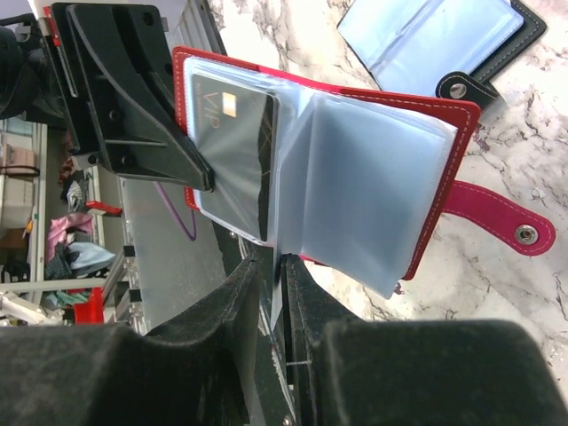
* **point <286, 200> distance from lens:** 156 mm
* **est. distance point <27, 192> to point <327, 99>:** 2404 mm
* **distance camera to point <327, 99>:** 144 mm
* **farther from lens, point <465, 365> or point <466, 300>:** point <466, 300>
